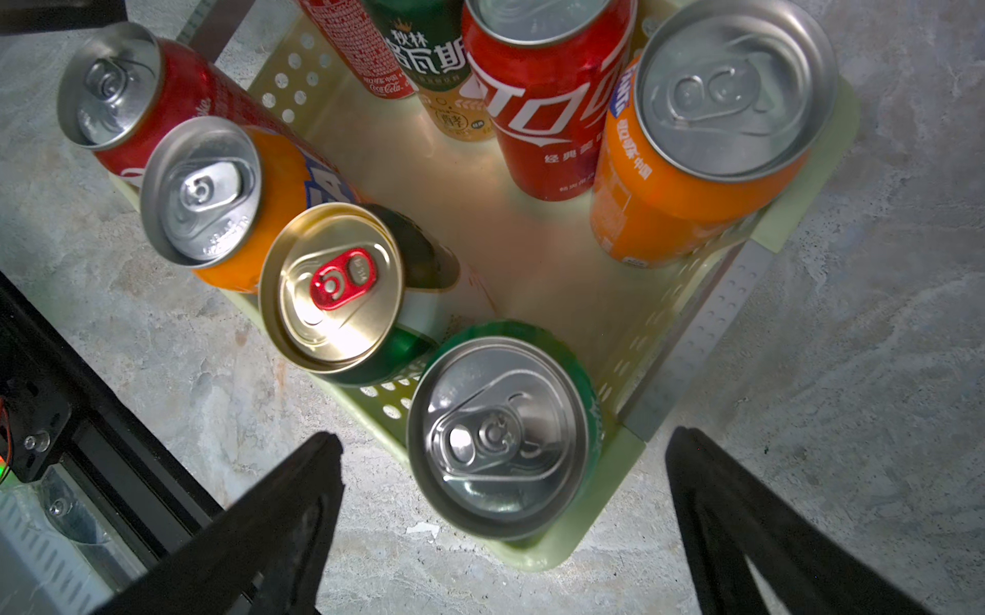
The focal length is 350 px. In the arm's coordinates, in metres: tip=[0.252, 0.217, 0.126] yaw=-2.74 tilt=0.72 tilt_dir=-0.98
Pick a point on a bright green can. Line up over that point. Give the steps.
Bright green can: pixel (501, 436)
Spot straight below the gripper: (519, 497)
Error right in the picture ≈ -0.004 m
Error up in the picture ≈ 0.016 m
Picture right, in the arm's axes = (cos(yaw), sin(yaw)) = (cos(-2.74), sin(-2.74)) = (-0.920, -0.391)
Picture up, in the arm's axes = (-sin(yaw), cos(yaw)) = (0.391, -0.920)
Move = error right · picture right + error up · picture up = -0.004 · (-0.920, -0.391) + 0.016 · (0.391, -0.920) = (0.010, -0.013) m
Target = tip + move = (0.252, 0.217) + (0.010, -0.013) = (0.262, 0.204) m
Distance to move = √(0.010² + (-0.013)²) = 0.016 m
Lined up to begin with (within 0.02 m)? 0.016 < 0.02, so yes
